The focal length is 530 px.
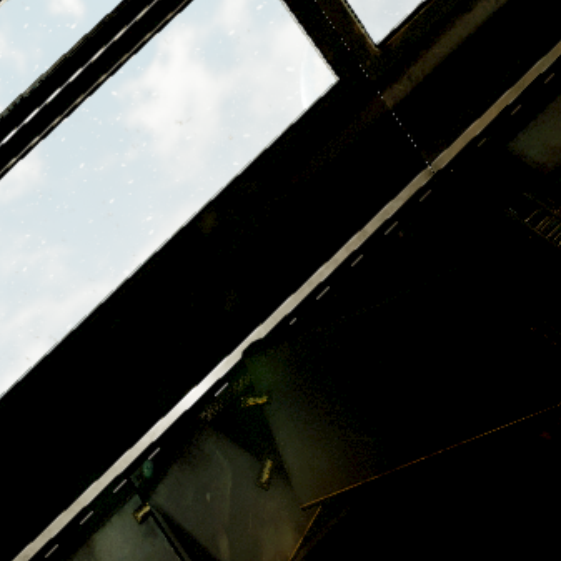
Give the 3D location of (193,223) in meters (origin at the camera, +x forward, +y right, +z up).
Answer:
(2.02, -0.35, 0.22)

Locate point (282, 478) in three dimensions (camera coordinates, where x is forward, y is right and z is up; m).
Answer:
(2.10, -0.01, -0.75)

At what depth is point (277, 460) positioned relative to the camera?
2.11 meters

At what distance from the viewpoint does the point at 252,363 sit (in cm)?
221

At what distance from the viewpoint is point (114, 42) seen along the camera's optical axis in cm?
175

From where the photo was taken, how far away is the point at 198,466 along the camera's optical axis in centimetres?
216

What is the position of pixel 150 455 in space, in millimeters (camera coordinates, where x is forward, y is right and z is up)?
(2218, -558, -729)

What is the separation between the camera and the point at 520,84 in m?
2.36

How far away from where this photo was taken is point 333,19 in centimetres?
200

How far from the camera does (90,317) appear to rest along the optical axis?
197 cm

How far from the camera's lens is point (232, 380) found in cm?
225

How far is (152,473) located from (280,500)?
0.54 metres

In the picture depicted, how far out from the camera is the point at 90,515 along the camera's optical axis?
2.19 meters
